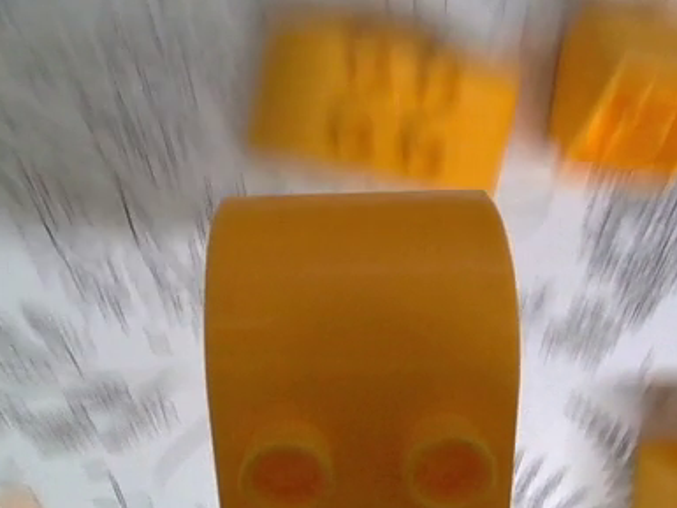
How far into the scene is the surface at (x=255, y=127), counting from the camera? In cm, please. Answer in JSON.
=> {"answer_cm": 16.3}
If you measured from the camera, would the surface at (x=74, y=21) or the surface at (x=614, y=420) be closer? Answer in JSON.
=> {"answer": "surface at (x=74, y=21)"}
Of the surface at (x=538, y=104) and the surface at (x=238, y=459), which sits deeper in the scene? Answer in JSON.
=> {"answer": "surface at (x=538, y=104)"}
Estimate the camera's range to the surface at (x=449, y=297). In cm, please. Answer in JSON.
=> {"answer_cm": 7.2}
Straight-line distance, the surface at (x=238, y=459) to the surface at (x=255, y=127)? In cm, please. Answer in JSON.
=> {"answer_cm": 10.4}
